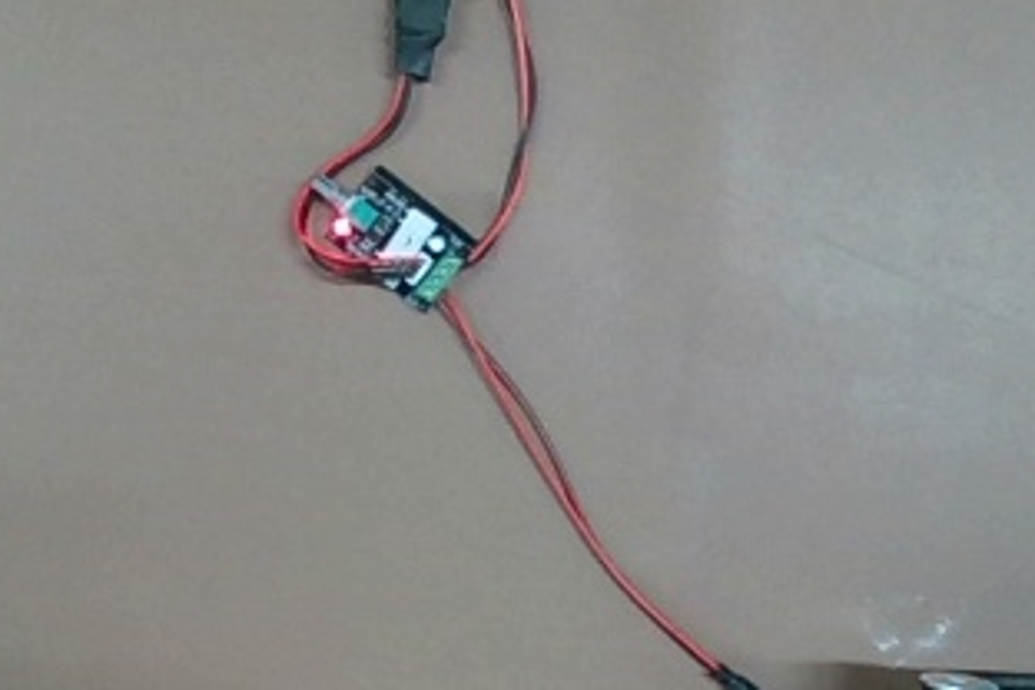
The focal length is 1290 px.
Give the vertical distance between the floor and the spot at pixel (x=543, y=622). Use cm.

0.0 cm

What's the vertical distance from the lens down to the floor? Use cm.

51.5 cm

